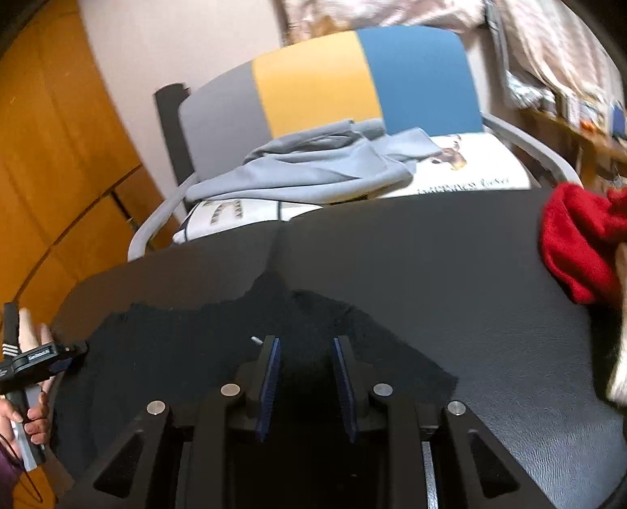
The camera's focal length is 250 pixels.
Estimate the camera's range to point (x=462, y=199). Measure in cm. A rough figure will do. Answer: 30 cm.
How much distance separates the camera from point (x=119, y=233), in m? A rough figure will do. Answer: 0.96 m.
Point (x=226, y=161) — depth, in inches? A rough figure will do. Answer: 34 in.
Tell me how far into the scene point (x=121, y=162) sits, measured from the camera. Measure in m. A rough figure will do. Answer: 1.00 m.
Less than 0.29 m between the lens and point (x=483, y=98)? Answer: No.
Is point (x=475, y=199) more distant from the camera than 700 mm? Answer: No.
